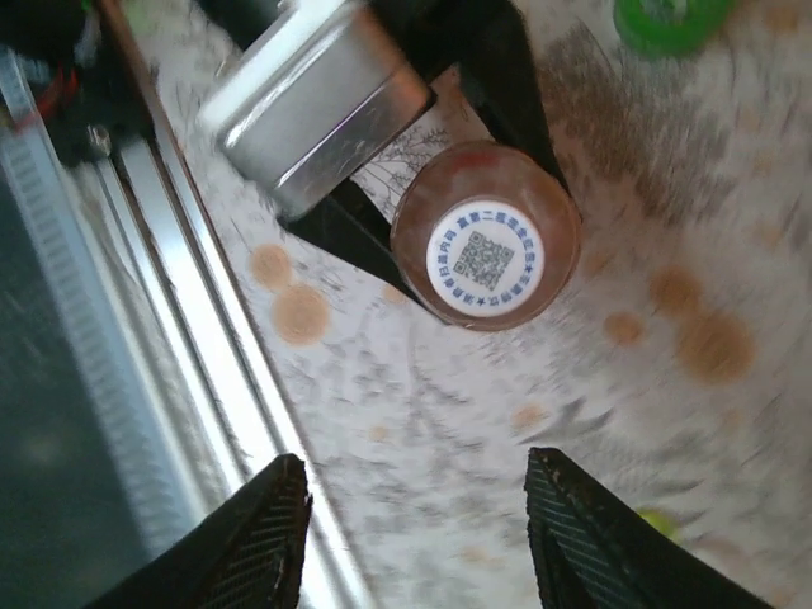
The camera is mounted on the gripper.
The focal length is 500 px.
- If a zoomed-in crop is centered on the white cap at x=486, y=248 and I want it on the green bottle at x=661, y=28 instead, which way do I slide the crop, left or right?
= right
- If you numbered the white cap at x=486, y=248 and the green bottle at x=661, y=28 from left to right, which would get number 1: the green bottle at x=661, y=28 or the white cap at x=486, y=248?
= the white cap
